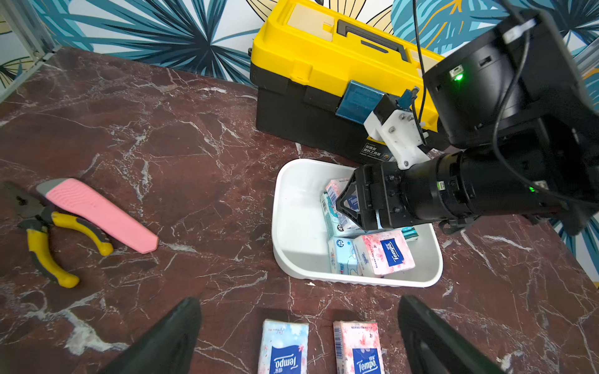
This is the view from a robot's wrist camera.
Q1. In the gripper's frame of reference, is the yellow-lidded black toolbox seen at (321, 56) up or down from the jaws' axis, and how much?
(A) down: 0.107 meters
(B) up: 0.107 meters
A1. B

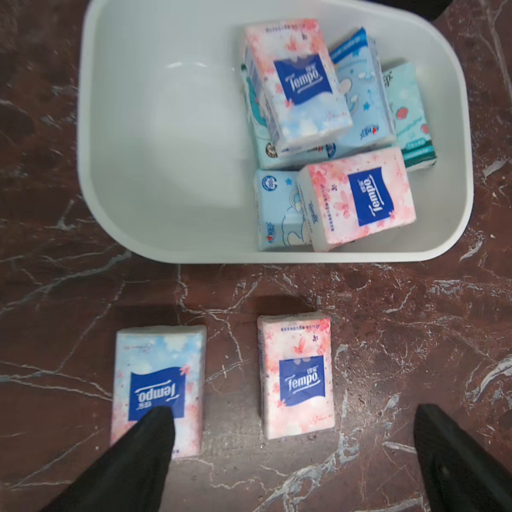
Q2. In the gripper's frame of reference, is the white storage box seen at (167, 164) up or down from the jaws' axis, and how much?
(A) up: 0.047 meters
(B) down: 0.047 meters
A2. A

